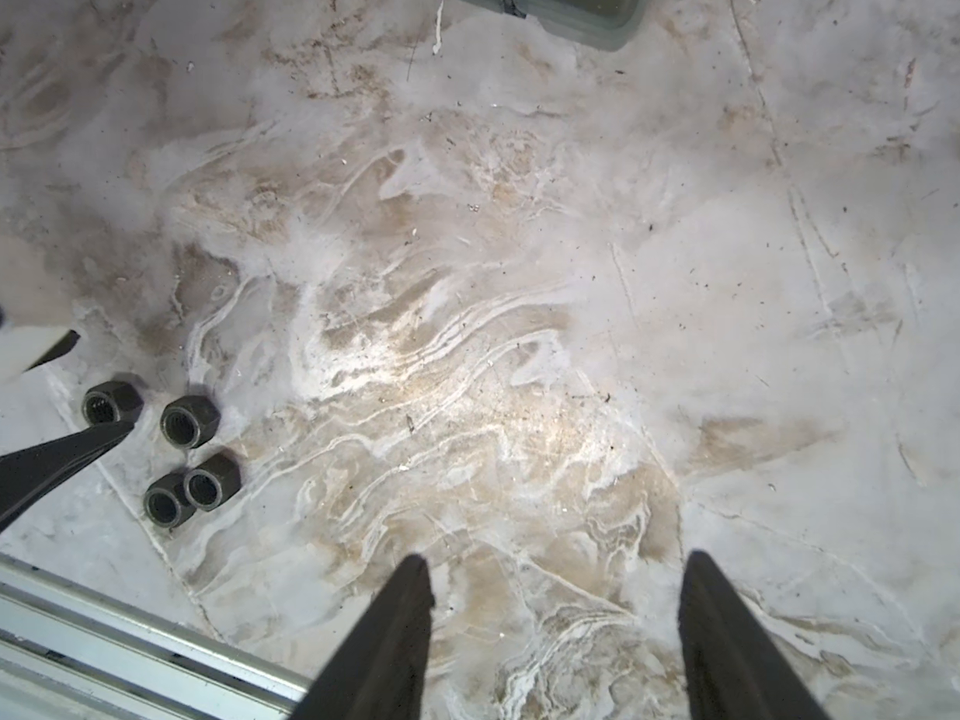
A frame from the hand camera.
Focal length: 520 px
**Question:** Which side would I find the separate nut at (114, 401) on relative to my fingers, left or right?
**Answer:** left

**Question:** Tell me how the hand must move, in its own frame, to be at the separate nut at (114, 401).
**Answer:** left: 20.3 cm, down: 6.8 cm, forward: 13.5 cm

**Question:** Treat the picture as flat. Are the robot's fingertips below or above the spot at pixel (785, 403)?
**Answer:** below

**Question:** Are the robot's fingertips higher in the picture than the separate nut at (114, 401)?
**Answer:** no

